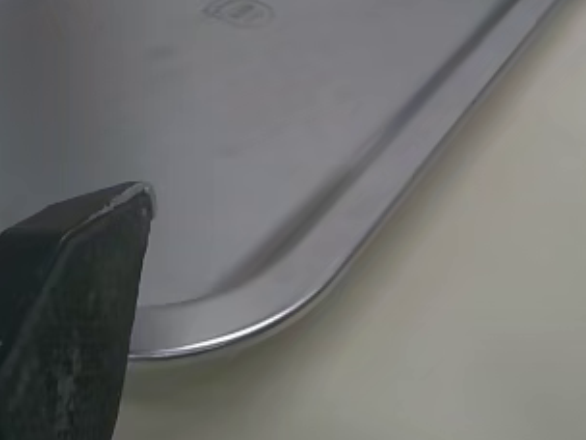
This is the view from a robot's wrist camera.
Seen from the camera, the surface at 280,126 lies at a depth of 9.0 inches.
Relative to the camera, the surface at 376,35 sits at a depth of 10.6 inches.
Looking through the camera, the surface at 176,130 is about 8.8 inches away.
Comparing the surface at 141,87 with the surface at 293,280, the nearer to the camera is the surface at 293,280.
The surface at 241,300 sits 5.7 inches from the camera.
